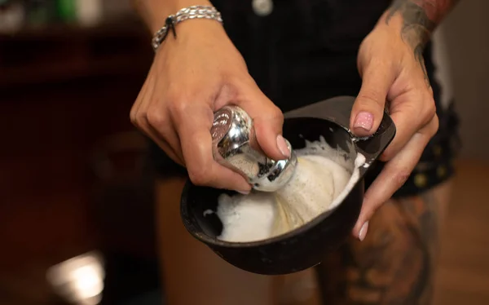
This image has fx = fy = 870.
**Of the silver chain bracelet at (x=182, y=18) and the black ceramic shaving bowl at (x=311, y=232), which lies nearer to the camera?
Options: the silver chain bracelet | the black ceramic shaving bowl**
the black ceramic shaving bowl

